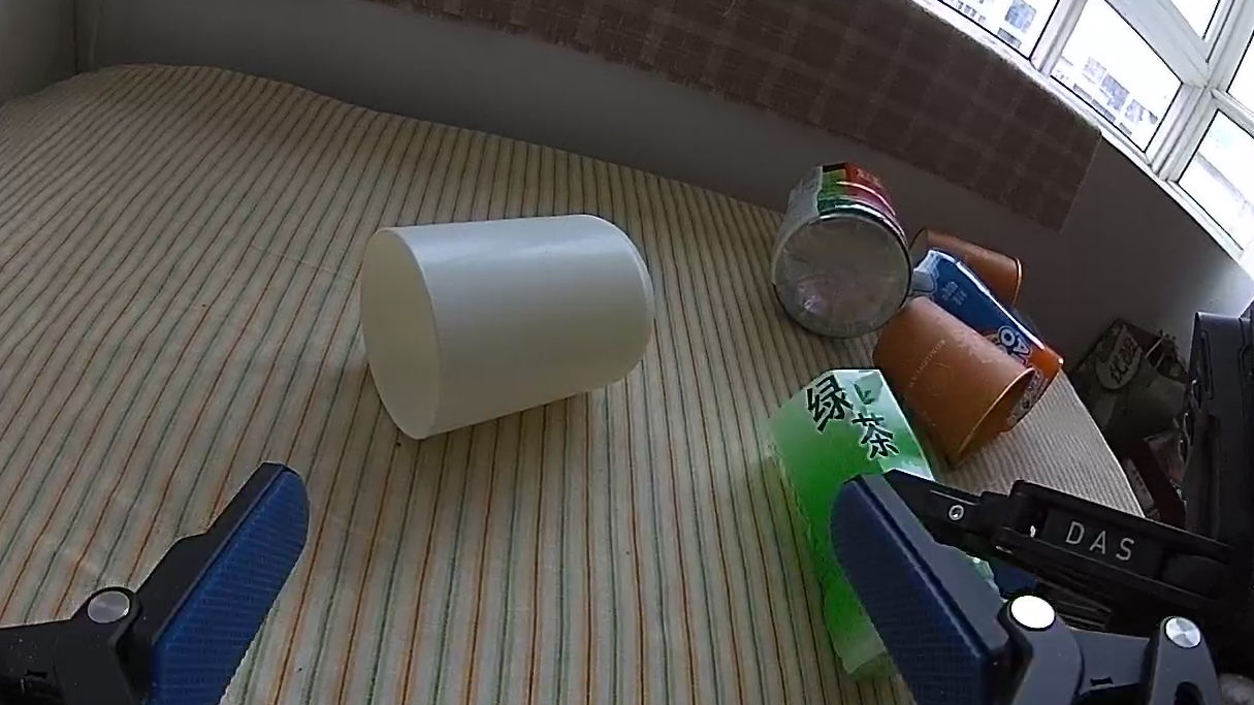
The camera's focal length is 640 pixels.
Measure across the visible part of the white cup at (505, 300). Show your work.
Actual span ≈ 6.7 cm
Opposite edges: (498, 220), (517, 412)
Span in the image = √((517 - 498)² + (412 - 220)²) = 193 px
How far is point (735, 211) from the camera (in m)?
0.443
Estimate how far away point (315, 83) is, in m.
0.430
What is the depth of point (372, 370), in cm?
23.9
